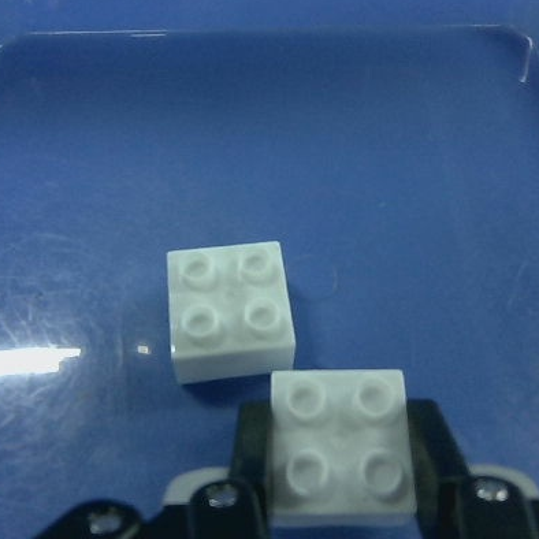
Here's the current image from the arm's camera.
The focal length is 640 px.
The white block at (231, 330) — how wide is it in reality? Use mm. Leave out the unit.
32

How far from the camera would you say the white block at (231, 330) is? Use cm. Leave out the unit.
16.7

